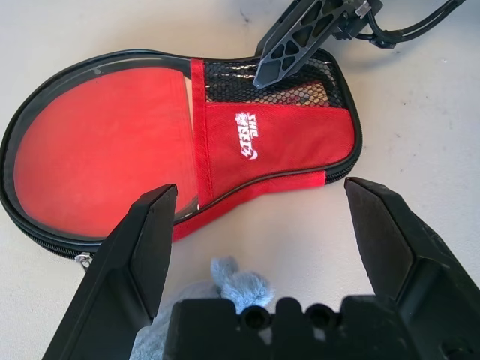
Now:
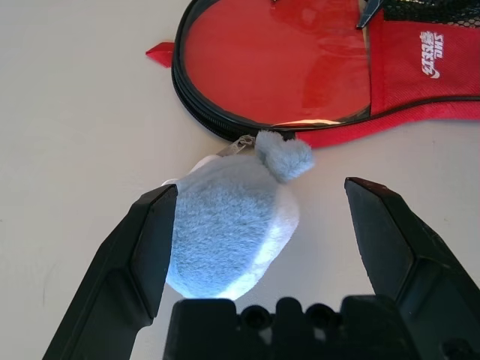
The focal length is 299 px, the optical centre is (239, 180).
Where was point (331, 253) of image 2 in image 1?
hidden
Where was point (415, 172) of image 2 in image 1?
hidden
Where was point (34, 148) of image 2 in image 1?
out of view
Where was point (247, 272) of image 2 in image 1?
out of view
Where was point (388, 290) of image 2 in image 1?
on the gripper
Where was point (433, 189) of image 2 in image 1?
hidden
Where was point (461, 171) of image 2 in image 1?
hidden
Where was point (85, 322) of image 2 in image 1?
on the gripper
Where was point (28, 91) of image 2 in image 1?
out of view
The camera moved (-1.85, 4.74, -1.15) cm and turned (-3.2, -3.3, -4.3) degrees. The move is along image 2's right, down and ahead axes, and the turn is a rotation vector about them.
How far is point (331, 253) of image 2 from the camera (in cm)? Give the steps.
Same point in image 1: hidden, so can't triangulate
Depth ≈ 19.2 cm
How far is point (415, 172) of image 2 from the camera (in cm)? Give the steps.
Same point in image 1: hidden, so can't triangulate
Depth ≈ 20.8 cm
